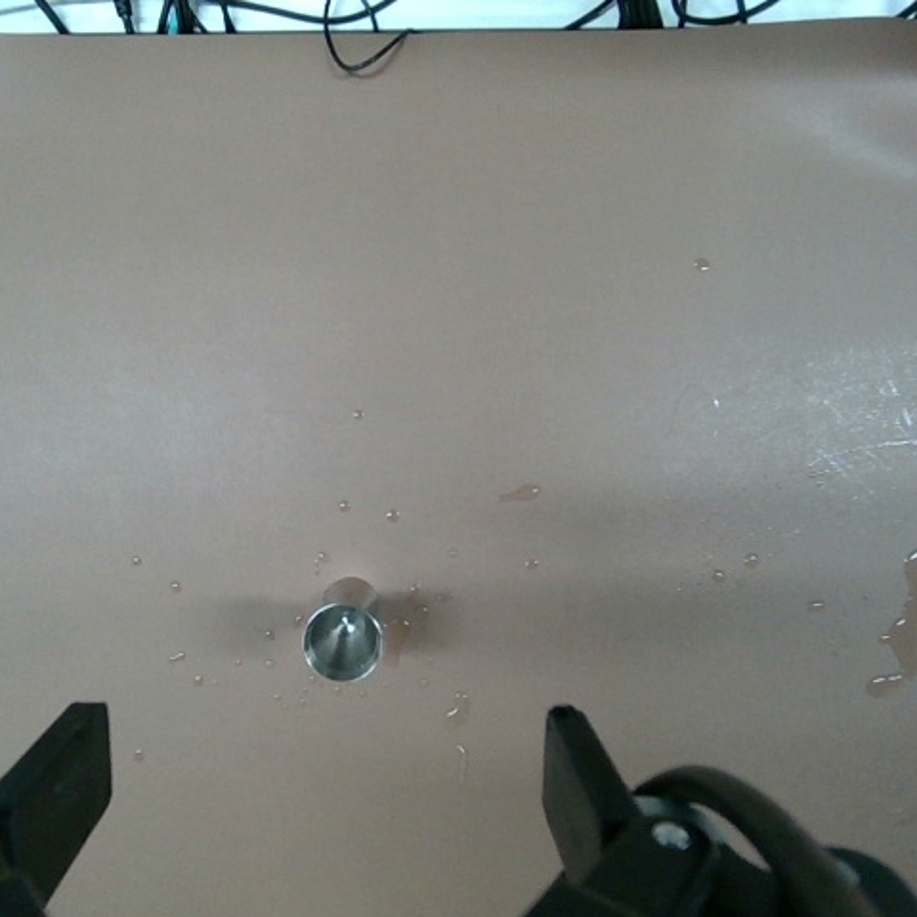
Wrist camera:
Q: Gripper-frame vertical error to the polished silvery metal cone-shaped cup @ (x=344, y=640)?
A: down by 6.8 centimeters
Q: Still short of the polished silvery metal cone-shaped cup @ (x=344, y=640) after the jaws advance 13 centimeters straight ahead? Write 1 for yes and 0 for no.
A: 1
